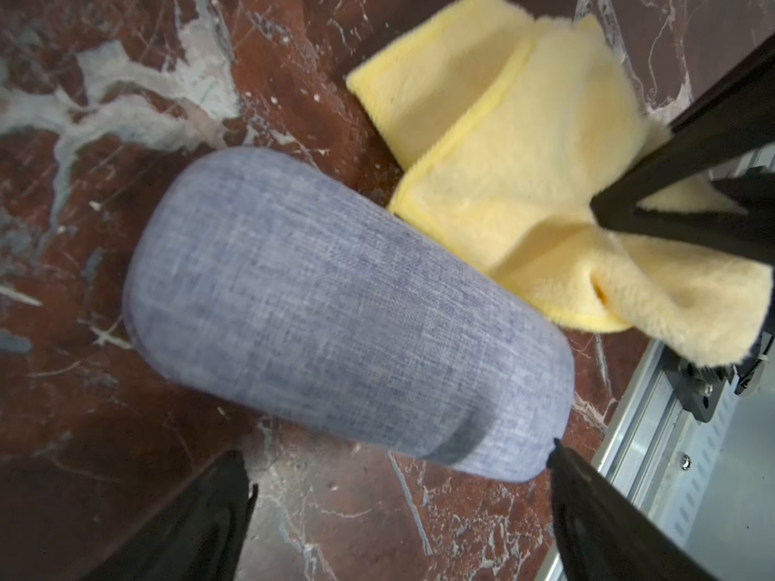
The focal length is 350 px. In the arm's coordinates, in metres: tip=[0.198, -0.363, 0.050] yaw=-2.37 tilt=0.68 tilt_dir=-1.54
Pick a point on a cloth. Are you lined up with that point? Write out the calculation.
Cloth: pixel (519, 179)
Spot straight below the gripper: (391, 462)
Gap right in the image ≈ 0.048 m
Gap up in the image ≈ 0.081 m
Image right, in the arm's axes = (cos(yaw), sin(yaw)) = (cos(-2.37), sin(-2.37)) = (-0.717, -0.697)
Image up, in the arm's axes = (-sin(yaw), cos(yaw)) = (0.697, -0.717)
Move = gap right × image right + gap up × image up = 0.048 × (-0.717, -0.697) + 0.081 × (0.697, -0.717) = (0.022, -0.092) m
Target = tip + move = (0.198, -0.363) + (0.022, -0.092) = (0.220, -0.455) m
Length of the move = √(0.022² + (-0.092)²) = 0.095 m
Lined up (within 0.02 m)? 0.095 ≥ 0.02, so no
